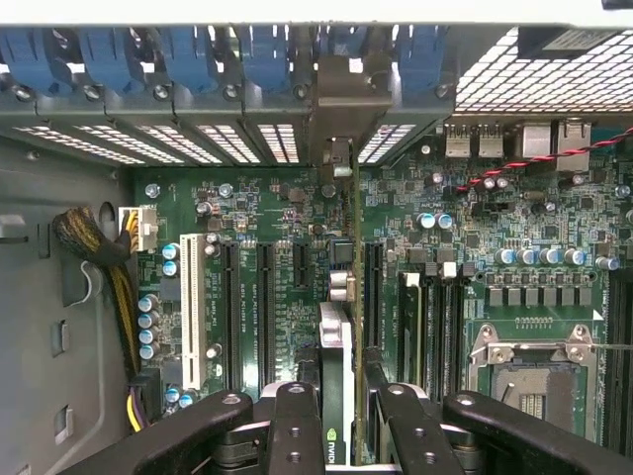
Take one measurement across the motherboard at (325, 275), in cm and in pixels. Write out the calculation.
Physical size ~ 27.4 cm
Opposite edges: (139, 263), (608, 294)
Size in the image = sqrt((608 - 139)**2 + (294 - 263)**2) = 470 px
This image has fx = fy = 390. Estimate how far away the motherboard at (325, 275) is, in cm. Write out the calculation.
Distance = focal length * physical size / size in the image = 390 * 27.4 / 470 = 22.7 cm
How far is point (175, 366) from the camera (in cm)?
22.1
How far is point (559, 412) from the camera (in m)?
0.227
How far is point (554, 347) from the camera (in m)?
0.219
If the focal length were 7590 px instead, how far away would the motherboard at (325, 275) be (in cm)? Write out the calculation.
Distance = focal length * physical size / size in the image = 7590 * 27.4 / 470 = 442.5 cm
